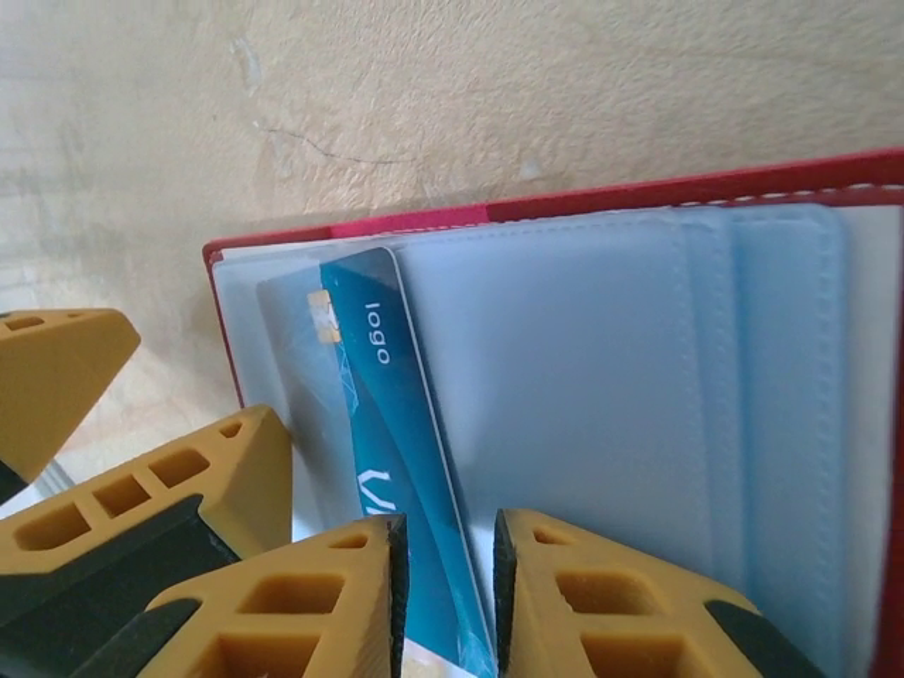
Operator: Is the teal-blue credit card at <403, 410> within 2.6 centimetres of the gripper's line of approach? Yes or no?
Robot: Yes.
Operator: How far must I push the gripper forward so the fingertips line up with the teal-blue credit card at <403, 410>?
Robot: It's 2.0 centimetres.
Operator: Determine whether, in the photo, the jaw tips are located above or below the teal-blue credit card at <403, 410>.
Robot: The jaw tips appear below the teal-blue credit card at <403, 410> in the photo.
